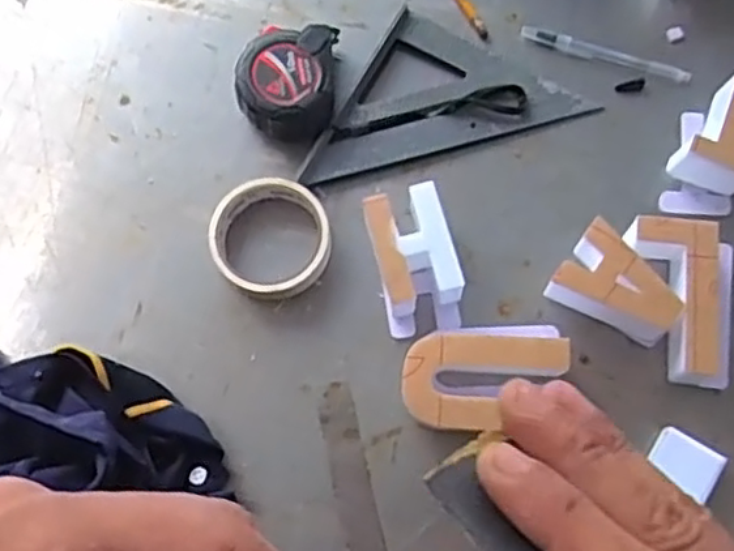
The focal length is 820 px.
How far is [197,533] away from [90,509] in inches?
0.77

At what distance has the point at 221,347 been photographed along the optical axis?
0.624 metres

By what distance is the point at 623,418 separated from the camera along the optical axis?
596 millimetres

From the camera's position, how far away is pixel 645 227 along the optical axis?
596mm

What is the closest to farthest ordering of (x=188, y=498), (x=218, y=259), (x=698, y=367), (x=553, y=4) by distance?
(x=188, y=498)
(x=698, y=367)
(x=218, y=259)
(x=553, y=4)

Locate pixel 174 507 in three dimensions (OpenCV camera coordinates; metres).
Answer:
(-0.035, 0.042, 0.151)

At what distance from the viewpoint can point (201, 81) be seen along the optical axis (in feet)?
2.272

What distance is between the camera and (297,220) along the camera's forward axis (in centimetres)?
66.0

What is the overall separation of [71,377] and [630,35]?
519 mm

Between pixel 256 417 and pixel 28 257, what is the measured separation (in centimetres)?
22.8

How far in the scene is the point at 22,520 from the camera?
0.139 metres

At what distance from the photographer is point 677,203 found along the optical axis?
0.644 metres

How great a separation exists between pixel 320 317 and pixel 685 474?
10.99 inches

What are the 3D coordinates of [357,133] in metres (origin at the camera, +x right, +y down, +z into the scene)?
(-0.008, -0.114, 0.661)

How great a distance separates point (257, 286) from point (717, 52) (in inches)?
16.86

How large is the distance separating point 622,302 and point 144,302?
356 mm

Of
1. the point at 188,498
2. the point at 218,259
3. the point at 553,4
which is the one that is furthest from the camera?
the point at 553,4

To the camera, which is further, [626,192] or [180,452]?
[626,192]

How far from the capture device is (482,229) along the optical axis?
64.2 cm

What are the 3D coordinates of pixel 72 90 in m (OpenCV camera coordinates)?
(-0.250, -0.157, 0.693)

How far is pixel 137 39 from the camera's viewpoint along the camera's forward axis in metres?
0.706

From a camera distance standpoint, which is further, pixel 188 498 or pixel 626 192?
pixel 626 192

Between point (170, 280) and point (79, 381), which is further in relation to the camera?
point (170, 280)
